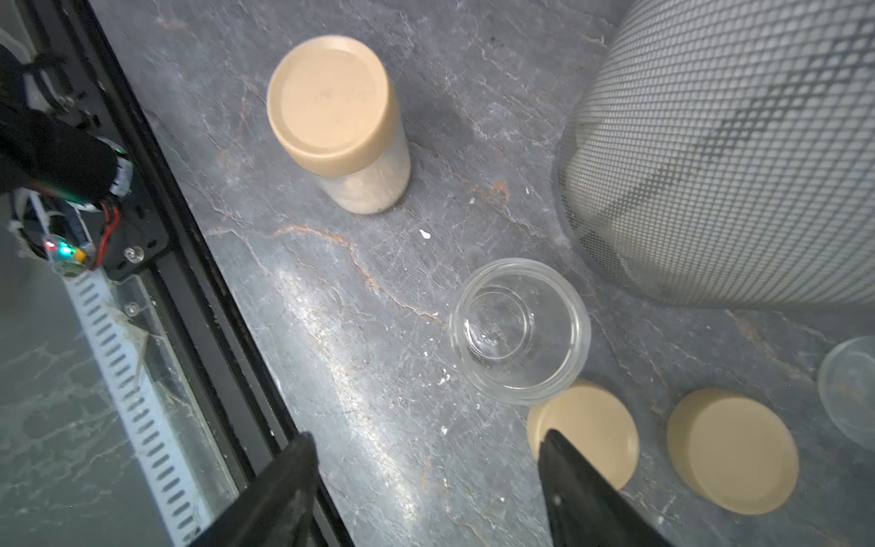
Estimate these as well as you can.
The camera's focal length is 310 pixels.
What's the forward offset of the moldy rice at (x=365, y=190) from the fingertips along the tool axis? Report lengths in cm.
about 17.5 centimetres
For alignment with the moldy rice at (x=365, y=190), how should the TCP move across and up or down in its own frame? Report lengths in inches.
2.0 inches left, then 1.4 inches up
